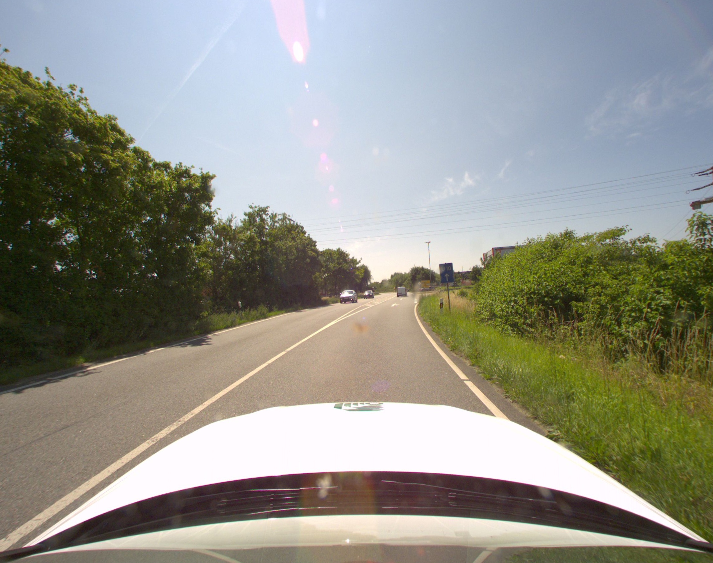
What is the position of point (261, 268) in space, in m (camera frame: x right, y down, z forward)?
(-8.21, -1.11, 25.78)

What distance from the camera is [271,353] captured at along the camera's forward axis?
7197mm

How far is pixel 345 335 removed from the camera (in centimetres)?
992

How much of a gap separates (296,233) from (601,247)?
23629 millimetres

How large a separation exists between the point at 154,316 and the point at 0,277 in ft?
15.6

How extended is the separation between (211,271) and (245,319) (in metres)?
3.93

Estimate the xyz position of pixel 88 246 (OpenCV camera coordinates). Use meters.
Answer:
(-8.37, -1.07, 9.36)

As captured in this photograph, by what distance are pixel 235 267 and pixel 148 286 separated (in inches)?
326

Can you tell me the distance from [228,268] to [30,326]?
1150 cm

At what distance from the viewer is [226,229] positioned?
17533mm

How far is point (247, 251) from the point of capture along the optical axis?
74.7 ft

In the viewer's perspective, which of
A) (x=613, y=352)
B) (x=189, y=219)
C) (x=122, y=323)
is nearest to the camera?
(x=613, y=352)

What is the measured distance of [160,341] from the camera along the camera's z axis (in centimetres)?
881

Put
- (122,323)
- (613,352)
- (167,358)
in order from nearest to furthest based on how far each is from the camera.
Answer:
(613,352) → (167,358) → (122,323)

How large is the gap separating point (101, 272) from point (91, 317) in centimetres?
157

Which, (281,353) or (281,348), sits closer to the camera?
(281,353)

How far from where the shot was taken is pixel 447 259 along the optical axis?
13.9 meters

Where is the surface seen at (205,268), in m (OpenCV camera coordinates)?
(-7.83, -0.67, 15.61)

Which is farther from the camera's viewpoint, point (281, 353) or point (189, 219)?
point (189, 219)

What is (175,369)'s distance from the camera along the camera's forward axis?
589 cm

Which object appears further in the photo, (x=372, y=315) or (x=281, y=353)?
(x=372, y=315)

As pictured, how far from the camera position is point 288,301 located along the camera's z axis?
1065 inches

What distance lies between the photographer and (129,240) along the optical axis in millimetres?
10846
